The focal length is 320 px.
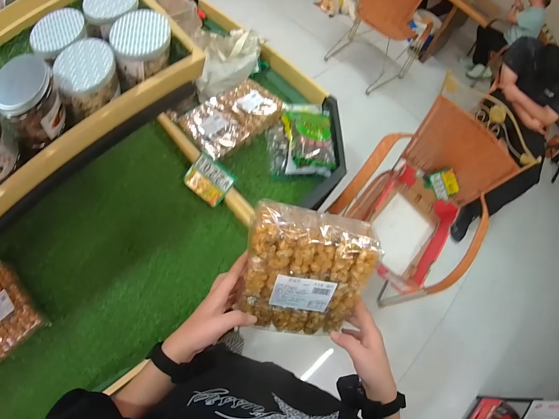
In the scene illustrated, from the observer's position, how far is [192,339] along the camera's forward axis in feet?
1.134

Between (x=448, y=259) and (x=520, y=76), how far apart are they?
124.8 centimetres

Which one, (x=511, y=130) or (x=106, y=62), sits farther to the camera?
(x=511, y=130)

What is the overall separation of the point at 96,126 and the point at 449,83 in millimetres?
1037

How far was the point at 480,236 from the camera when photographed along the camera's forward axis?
1008 millimetres

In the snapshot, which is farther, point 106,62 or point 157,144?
point 157,144

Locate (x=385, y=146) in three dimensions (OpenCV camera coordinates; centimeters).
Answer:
(37.4, -21.7, 105.2)

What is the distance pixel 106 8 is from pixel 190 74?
0.628ft

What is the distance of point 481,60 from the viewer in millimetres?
2229

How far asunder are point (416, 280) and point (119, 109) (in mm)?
1050

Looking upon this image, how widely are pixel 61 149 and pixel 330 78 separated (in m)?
1.980

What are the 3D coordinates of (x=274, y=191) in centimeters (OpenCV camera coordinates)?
(-1.5, -5.8, 98.7)

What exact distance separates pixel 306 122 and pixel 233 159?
0.261 m

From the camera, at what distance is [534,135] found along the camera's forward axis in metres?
1.477

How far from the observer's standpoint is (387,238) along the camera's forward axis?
3.874 feet

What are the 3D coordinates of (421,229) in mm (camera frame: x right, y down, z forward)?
(589, 91, 1212)

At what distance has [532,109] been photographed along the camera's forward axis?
136.4cm

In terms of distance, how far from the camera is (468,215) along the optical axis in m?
1.675

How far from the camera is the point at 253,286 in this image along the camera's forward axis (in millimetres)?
412

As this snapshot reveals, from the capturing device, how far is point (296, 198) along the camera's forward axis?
3.220ft
